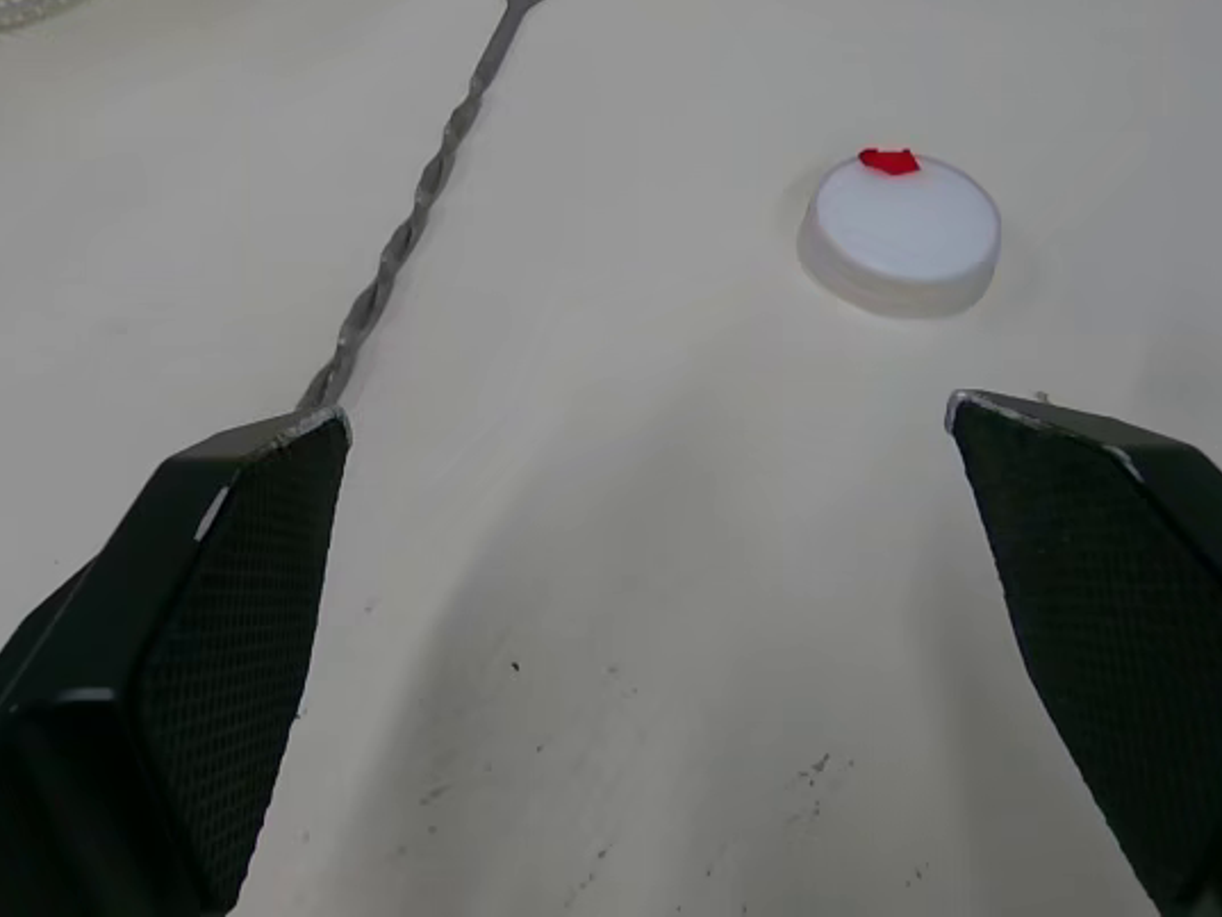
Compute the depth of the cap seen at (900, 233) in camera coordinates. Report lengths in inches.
6.8 inches.

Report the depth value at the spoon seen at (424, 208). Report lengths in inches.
7.6 inches.

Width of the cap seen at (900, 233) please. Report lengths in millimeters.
38 millimeters.

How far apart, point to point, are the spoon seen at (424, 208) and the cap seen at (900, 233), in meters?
0.098 meters.

